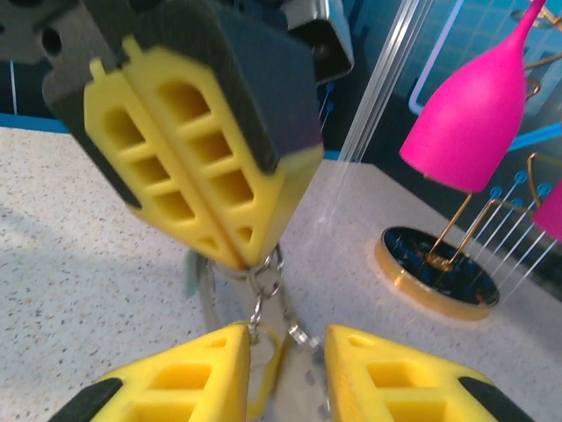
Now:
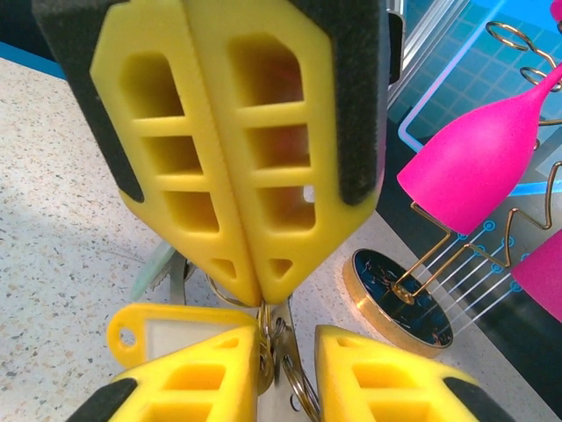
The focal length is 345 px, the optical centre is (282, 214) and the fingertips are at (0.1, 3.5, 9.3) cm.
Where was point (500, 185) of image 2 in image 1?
[498, 136]
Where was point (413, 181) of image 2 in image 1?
[414, 152]
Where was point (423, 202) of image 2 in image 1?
[429, 170]
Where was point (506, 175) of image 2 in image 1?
[501, 125]
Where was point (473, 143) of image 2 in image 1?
[463, 101]
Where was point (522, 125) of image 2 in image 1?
[507, 73]
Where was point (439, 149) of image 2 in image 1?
[432, 115]
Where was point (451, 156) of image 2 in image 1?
[444, 119]
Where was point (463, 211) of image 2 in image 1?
[467, 170]
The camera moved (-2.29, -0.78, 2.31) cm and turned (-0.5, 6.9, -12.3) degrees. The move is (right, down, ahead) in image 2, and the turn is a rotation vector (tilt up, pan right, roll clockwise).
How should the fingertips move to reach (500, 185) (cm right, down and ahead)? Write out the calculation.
Match in image 1: (498, 136)
Lens distortion: small
With the camera's turn undone = (498, 136) rotated by (0.5, -6.9, 12.3) degrees = (455, 179)
Disparity in x = 455 - 500 = -45 px
Pixels from centre = 455 - 282 = 173 px
Depth = (focal length * move right - pixels from centre * move ahead) / disparity = (345 * (-2.29) - 173 * 2.31) / (-45) = (-790.05 - 399.63) / (-45) = -1189.68 / (-45) = 26.4 cm
Right of the camera ≈ 16.9 cm
Down from the camera ≈ -2.2 cm
From the fingertips = (right, down, depth) - fingertips = (16.9, -2.2, 26.4) - (0.1, 3.5, 9.3) = (16.8, -5.7, 17.1) cm
Would the fingertips close on that exact spot? no
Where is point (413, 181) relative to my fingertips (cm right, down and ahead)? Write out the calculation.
Match in image 1: (414, 152)
Lens distortion: small
With the camera's turn undone = (414, 152) rotated by (0.5, -6.9, 12.3) degrees = (379, 176)
Disparity in x = 379 - 413 = -34 px
Pixels from centre = 379 - 282 = 97 px
Depth = (focal length * move right - pixels from centre * move ahead) / disparity = (345 * (-2.29) - 97 * 2.31) / (-34) = (-790.05 - 224.07) / (-34) = -1014.12 / (-34) = 29.8 cm
Right of the camera = (x - centre x) * depth / focal length = (413 - 282) * 29.8 / 345 = 11.3 cm
Down from the camera = (y - centre y) * depth / focal length = (181 - 214) * 29.8 / 345 = -2.9 cm
From the fingertips = (right, down, depth) - fingertips = (11.3, -2.9, 29.8) - (0.1, 3.5, 9.3) = (11.2, -6.4, 20.5) cm
Would the fingertips close on that exact spot? no
